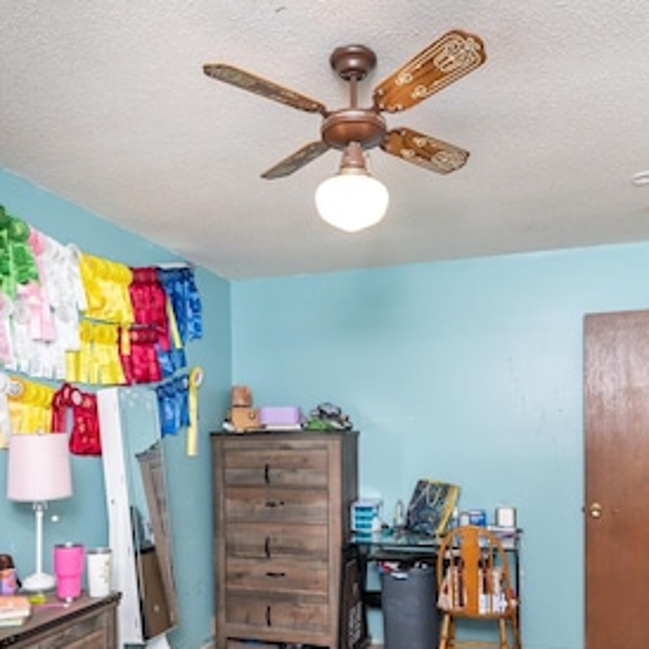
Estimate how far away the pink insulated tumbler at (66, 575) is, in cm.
243.8
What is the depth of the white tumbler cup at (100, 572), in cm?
259.0
